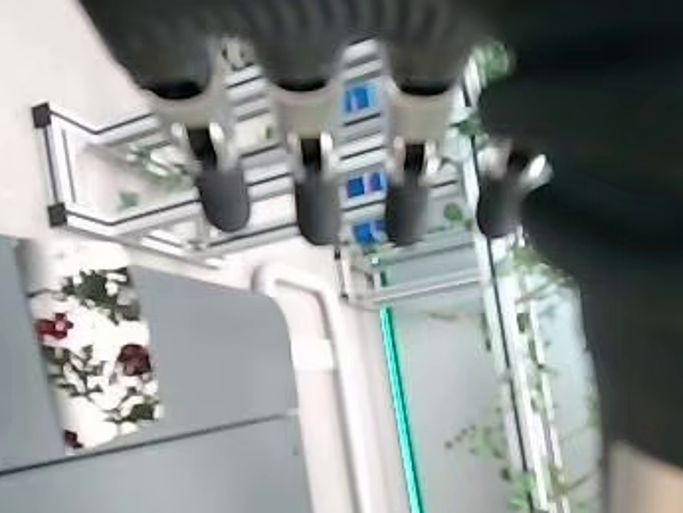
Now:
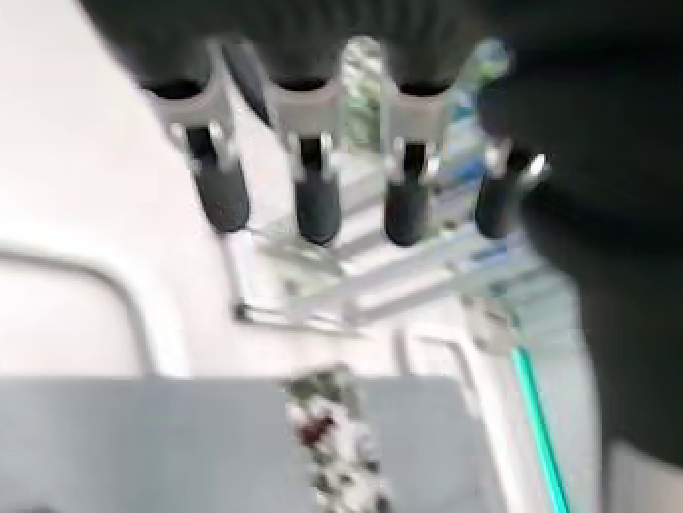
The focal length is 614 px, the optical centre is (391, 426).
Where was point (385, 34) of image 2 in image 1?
on the gripper
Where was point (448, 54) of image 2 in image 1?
on the gripper
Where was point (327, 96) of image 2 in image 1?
on the gripper
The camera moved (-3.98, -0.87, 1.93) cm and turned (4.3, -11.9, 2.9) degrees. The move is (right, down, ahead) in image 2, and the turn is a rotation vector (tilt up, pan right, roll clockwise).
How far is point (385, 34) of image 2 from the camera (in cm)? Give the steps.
In image 1: it moves with the camera, so can't triangulate
Depth ≈ 8.9 cm
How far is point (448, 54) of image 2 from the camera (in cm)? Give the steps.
In image 1: it moves with the camera, so can't triangulate
Depth ≈ 10.0 cm
